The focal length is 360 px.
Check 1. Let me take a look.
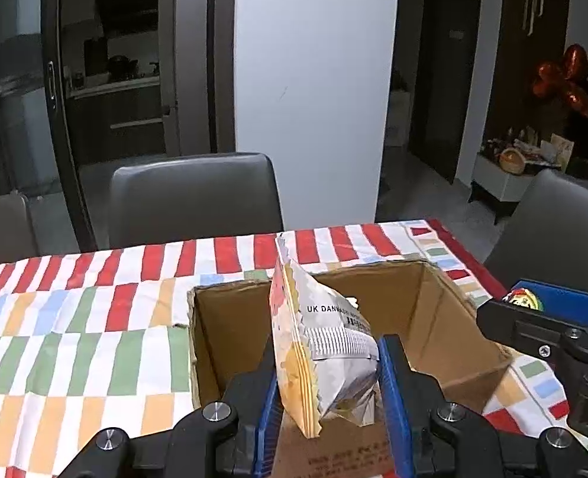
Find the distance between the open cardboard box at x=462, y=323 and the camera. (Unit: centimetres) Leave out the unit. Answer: 30
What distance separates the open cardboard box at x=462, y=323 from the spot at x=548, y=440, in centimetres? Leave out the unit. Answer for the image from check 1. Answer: 26
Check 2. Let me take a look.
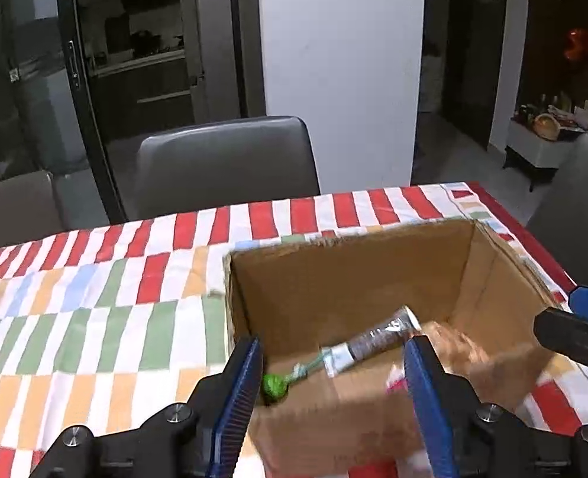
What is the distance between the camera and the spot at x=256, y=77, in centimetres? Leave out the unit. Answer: 123
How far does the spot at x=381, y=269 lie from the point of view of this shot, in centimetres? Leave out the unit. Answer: 32
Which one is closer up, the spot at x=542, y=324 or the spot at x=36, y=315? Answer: spot at x=542, y=324
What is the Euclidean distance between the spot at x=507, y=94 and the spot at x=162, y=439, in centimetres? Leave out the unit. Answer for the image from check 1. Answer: 277
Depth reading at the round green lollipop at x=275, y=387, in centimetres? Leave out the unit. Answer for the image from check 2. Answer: 33
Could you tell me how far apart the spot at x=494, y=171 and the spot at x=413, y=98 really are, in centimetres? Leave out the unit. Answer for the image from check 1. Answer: 151
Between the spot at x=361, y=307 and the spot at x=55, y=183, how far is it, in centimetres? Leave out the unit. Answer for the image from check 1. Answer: 175
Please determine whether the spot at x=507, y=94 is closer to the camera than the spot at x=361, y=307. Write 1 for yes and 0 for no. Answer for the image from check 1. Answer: 0
